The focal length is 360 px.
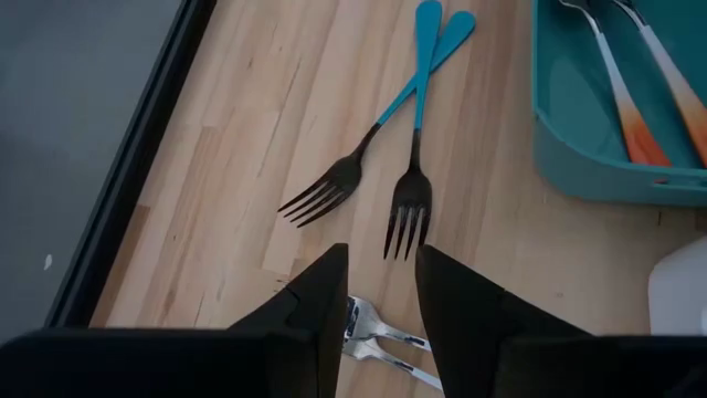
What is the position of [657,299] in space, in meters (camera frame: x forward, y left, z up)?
(0.179, -0.153, -0.049)

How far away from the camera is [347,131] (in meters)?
0.269

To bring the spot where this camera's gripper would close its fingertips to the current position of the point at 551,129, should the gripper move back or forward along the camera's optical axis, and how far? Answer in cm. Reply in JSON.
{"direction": "forward", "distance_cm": 4.9}

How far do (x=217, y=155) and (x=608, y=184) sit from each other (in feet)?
0.878

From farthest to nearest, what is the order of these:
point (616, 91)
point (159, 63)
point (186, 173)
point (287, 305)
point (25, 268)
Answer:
point (25, 268)
point (159, 63)
point (186, 173)
point (616, 91)
point (287, 305)

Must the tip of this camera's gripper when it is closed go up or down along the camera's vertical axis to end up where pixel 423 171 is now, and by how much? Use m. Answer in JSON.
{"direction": "up", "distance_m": 0.040}

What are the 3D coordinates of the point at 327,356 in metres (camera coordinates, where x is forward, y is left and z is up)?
(0.067, 0.005, -0.029)

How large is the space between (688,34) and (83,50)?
2.239 meters

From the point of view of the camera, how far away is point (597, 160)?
5.97 inches

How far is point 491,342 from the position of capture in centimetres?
6.3

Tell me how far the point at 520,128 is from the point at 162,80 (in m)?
0.300

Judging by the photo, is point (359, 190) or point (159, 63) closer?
point (359, 190)

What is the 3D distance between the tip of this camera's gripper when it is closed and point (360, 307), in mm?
124

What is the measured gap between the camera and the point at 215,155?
0.965 feet

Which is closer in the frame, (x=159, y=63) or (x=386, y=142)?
(x=386, y=142)

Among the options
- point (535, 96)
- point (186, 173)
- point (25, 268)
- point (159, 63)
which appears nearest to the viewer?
point (535, 96)

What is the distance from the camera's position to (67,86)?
167.5 cm

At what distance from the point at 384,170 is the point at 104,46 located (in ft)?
6.619

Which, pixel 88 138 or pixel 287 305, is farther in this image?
pixel 88 138

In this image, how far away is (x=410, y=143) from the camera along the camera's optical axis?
254mm

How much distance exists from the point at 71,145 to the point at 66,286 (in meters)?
1.674

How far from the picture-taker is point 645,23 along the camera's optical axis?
8.44 inches

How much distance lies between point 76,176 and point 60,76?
1.960ft

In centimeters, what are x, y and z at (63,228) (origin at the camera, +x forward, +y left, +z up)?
(143.4, 118.5, -10.5)

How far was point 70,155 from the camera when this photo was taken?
153.9 cm

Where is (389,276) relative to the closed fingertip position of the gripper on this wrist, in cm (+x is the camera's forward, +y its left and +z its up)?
(12.0, -1.1, -2.9)

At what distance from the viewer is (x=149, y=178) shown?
11.99 inches
